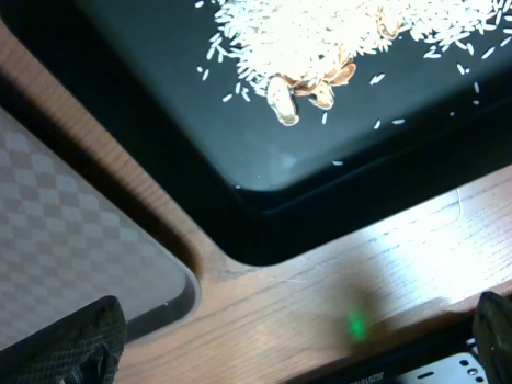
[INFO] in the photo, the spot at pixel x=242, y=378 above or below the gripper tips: Below
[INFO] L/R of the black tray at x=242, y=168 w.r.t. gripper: Left
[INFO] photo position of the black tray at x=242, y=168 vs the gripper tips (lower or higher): Higher
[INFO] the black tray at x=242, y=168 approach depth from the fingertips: 0.136 m
